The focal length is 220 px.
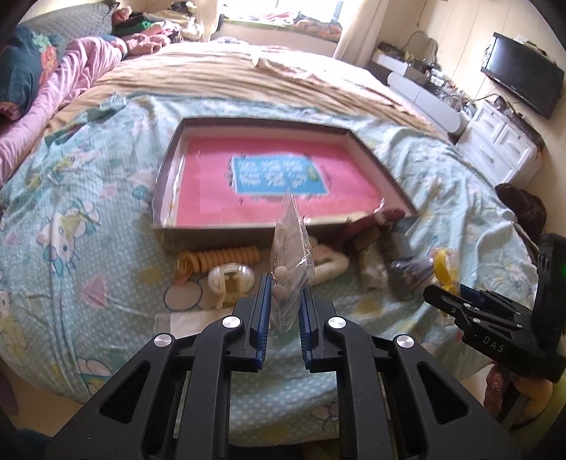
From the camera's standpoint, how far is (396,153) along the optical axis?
42.2 centimetres

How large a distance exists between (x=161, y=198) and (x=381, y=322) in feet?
0.813

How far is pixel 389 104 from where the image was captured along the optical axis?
746 mm

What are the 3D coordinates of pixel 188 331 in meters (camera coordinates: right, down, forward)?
(-0.070, 0.076, 0.143)

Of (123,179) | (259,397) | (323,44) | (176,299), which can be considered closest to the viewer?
(259,397)

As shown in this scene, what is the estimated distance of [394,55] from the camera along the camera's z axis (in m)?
1.850

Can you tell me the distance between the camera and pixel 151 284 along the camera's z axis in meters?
0.169

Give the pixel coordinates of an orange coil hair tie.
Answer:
(226,255)

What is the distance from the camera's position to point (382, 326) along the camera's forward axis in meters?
0.186

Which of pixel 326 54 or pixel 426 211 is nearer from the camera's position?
pixel 426 211

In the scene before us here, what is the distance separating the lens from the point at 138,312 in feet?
0.496

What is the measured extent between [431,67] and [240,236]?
2624 millimetres

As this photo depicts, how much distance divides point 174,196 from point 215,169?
0.071 m

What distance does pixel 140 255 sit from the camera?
0.182 metres

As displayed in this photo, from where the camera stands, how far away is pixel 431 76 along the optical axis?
147.0 centimetres

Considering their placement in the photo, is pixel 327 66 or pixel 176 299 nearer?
pixel 176 299

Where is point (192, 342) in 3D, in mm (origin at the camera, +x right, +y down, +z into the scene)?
(-32, 41, 68)

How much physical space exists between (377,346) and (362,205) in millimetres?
249
